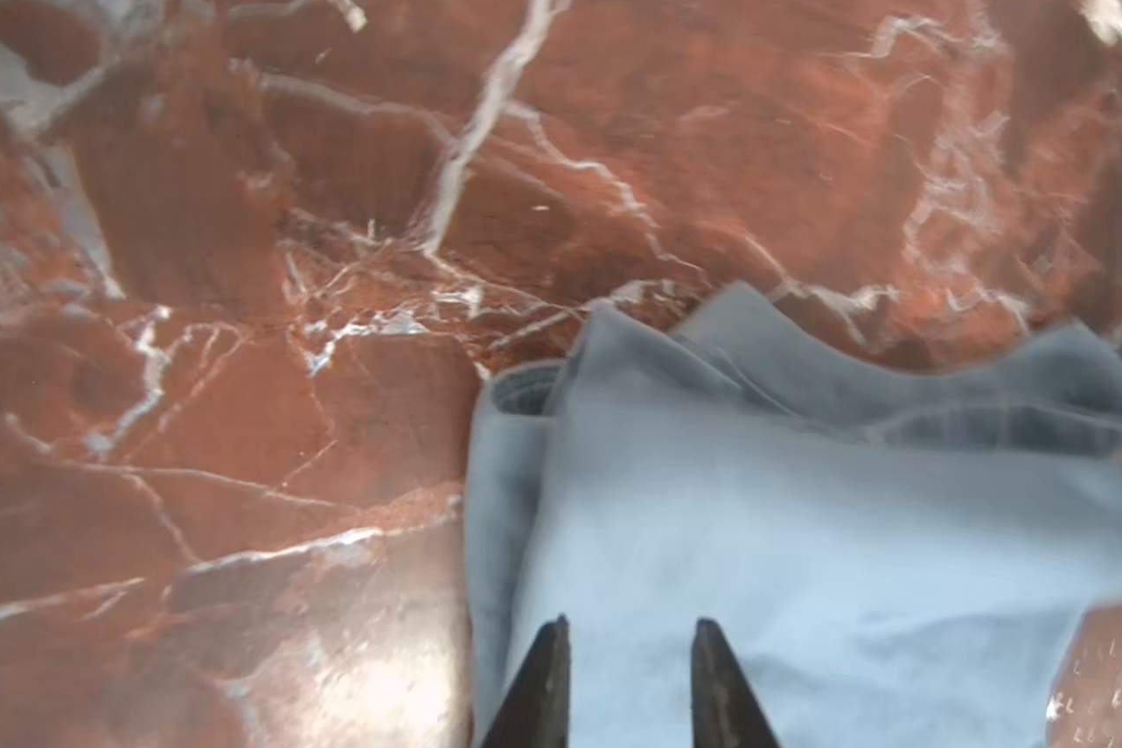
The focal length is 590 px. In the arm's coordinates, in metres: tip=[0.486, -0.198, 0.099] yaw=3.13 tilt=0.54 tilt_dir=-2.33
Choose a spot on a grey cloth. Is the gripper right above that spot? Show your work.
Grey cloth: at (916, 649)
Going straight down, the gripper lands at: (534, 515)
Offset right in the picture ≈ 0.136 m
Offset up in the picture ≈ -0.066 m
Picture right, in the arm's axes = (cos(yaw), sin(yaw)) = (cos(3.13), sin(3.13)) = (-1.000, 0.012)
Picture up, in the arm's axes = (-sin(yaw), cos(yaw)) = (-0.012, -1.000)
Move = offset right * picture right + offset up * picture up = 0.136 * (-1.000, 0.012) + (-0.066) * (-0.012, -1.000) = (-0.135, 0.068) m
Goal = tip + move = (0.486, -0.198) + (-0.135, 0.068) = (0.351, -0.130) m
Distance to move = sqrt((-0.135)^2 + 0.068^2) = 0.151 m
Lined up (within 0.02 m)? 0.151 >= 0.02, so no
